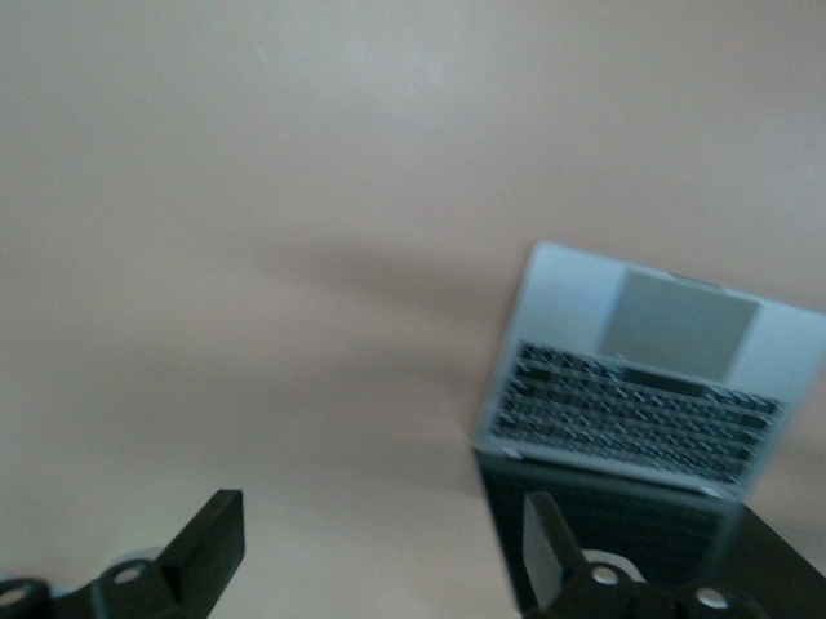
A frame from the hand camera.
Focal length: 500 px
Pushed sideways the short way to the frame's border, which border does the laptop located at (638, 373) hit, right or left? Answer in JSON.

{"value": "right"}

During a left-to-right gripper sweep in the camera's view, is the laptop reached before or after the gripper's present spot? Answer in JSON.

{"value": "after"}

